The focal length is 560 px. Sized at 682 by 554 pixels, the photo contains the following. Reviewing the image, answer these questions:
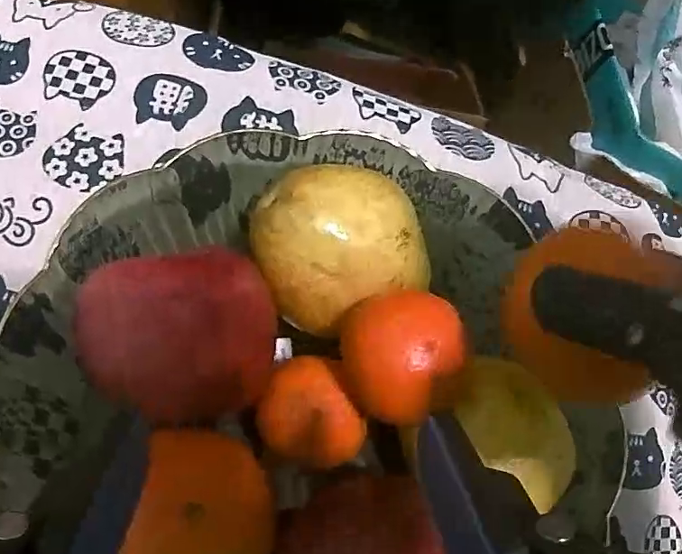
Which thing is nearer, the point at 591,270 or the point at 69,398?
the point at 591,270

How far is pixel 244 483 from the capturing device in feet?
0.54

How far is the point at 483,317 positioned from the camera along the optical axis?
0.26 metres

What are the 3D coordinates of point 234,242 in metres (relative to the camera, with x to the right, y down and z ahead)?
(-0.049, -0.016, 0.253)

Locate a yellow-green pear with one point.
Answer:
(338, 244)

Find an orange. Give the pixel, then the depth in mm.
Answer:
(194, 523), 151 mm

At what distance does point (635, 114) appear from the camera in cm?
44.2

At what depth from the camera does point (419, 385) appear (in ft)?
0.59

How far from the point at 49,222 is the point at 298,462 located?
0.16 m

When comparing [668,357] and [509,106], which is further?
[509,106]

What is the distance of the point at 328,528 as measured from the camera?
0.535 feet

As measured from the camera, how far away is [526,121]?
598 millimetres

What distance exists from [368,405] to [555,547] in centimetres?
11.6

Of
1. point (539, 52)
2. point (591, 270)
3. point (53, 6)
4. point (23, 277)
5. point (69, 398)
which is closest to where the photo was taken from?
point (591, 270)

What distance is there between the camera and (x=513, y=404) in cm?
19.2

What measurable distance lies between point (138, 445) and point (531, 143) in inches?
22.44

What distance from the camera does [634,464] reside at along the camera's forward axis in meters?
0.24

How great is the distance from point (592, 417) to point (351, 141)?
16.5 centimetres

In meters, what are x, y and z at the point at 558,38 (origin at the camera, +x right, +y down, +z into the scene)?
(0.249, -0.263, 0.545)

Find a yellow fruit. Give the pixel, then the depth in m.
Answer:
(519, 433), 0.188 m
